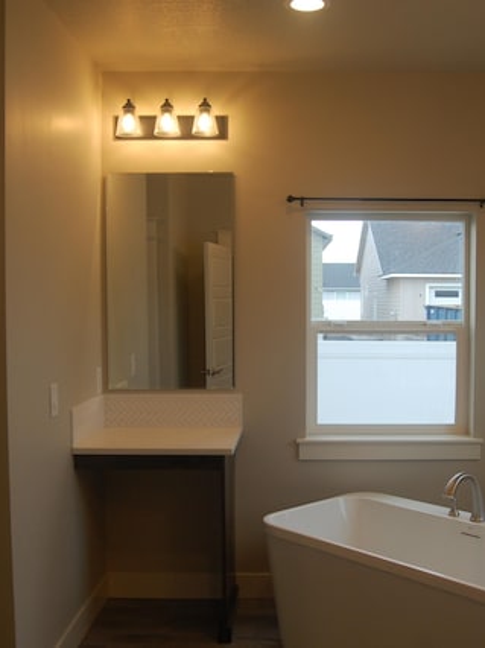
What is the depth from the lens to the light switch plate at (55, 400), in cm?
235.7
